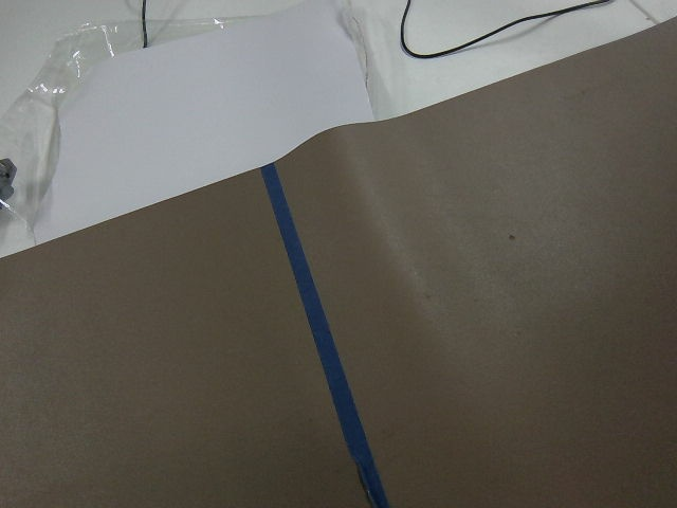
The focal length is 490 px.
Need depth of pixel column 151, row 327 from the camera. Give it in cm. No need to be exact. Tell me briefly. Approximately 29 centimetres.
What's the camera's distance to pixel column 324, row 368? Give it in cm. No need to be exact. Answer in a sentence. I'd say 26 centimetres.
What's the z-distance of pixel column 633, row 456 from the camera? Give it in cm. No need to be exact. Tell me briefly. 22 centimetres from the camera.
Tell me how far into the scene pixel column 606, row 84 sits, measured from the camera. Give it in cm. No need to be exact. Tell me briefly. Looks like 33 centimetres.
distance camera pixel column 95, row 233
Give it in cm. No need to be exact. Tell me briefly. Estimated at 34 centimetres.
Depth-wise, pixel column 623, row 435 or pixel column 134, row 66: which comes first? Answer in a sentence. That's pixel column 623, row 435.
